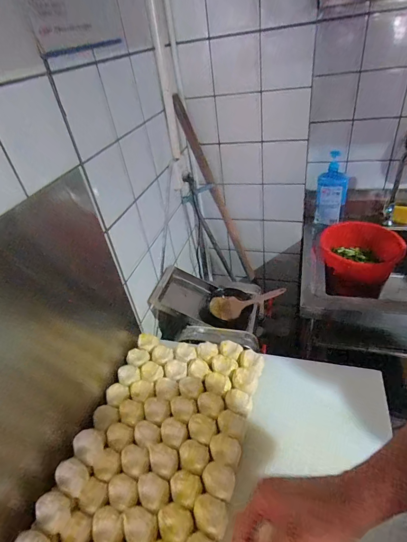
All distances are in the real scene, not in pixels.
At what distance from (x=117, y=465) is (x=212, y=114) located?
3.360 ft

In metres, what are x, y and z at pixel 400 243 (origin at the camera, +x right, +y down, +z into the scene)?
(0.762, -0.105, 1.221)

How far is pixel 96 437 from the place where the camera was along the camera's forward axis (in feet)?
2.063

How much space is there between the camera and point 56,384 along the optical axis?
2.588 ft

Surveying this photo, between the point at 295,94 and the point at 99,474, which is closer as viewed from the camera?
the point at 99,474

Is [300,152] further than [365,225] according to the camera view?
No

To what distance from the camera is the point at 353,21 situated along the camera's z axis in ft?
3.427

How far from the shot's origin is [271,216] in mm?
1242

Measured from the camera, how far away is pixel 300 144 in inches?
42.30

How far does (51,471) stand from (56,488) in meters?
0.032

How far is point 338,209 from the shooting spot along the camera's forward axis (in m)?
1.246

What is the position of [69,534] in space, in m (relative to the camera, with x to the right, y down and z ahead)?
(-0.219, 0.429, 0.514)

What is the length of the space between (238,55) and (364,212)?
2.471ft

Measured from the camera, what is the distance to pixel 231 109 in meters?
1.047

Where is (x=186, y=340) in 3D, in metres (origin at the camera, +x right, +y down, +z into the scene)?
(-0.050, 0.200, 0.909)

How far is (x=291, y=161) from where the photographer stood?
1.147 metres

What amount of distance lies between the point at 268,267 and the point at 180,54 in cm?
85.7

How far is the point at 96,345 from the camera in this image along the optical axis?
2.787ft

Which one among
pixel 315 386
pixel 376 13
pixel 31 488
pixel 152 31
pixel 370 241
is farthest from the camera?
pixel 370 241

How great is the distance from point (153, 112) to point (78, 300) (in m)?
0.589

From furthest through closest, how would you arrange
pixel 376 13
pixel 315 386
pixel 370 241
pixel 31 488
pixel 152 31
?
1. pixel 370 241
2. pixel 376 13
3. pixel 152 31
4. pixel 315 386
5. pixel 31 488

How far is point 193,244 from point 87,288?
46.6cm

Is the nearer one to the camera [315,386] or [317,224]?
[315,386]
